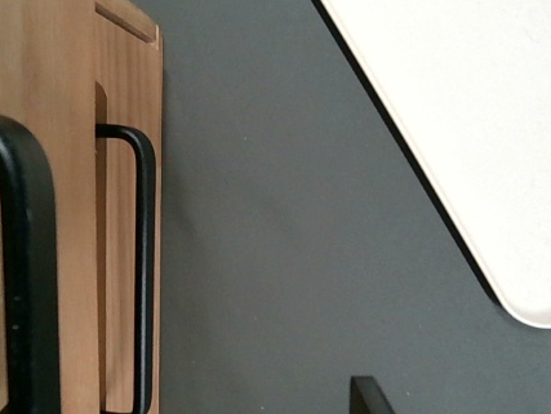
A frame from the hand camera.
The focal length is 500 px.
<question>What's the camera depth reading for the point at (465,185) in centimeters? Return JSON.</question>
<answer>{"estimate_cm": 36.4}</answer>
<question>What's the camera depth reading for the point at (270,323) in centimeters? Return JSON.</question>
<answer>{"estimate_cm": 38.9}</answer>
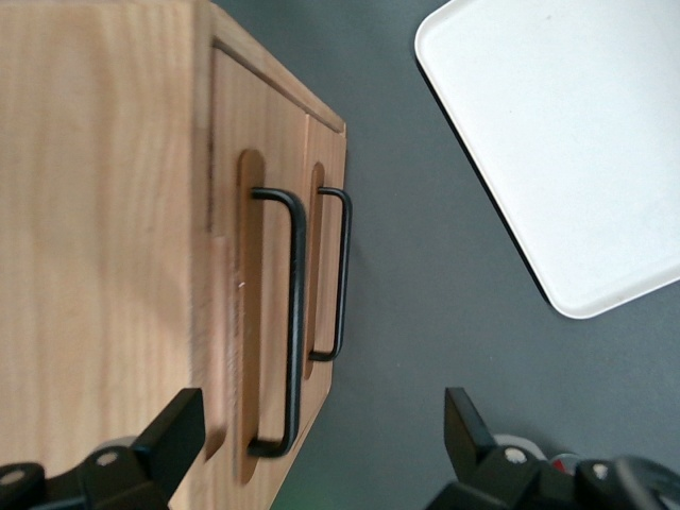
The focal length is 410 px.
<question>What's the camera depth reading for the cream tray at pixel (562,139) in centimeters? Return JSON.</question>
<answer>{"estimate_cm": 44.5}</answer>
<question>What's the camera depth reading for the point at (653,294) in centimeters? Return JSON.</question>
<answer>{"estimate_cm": 44.9}</answer>
